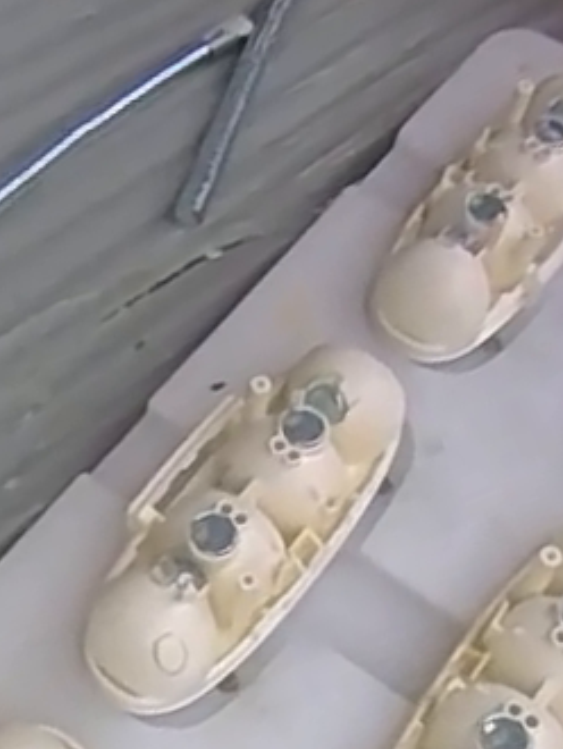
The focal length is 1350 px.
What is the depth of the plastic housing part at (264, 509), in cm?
19.2
